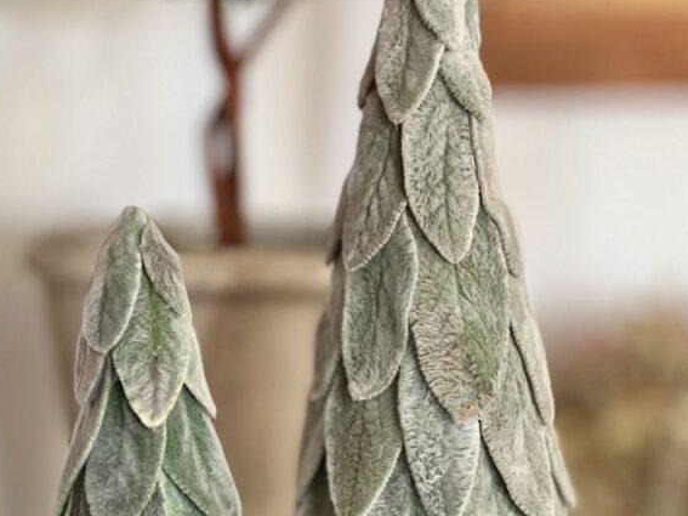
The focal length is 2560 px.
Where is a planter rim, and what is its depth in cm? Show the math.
Pixel: (199, 261)
Edges: (28, 256), (324, 266)
Size in pixels = √((324 - 28)² + (266 - 256)²) = 296 px
Physical size ≈ 10.8 cm
Depth = focal length × physical size / size in pixels = 2560 × 10.8 / 296 = 93.4 cm
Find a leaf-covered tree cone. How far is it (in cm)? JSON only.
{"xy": [421, 412], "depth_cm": 75.7}
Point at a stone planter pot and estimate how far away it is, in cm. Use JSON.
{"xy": [243, 390], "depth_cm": 96.0}
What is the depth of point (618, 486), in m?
1.191
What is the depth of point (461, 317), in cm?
75.4
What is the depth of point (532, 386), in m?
0.772
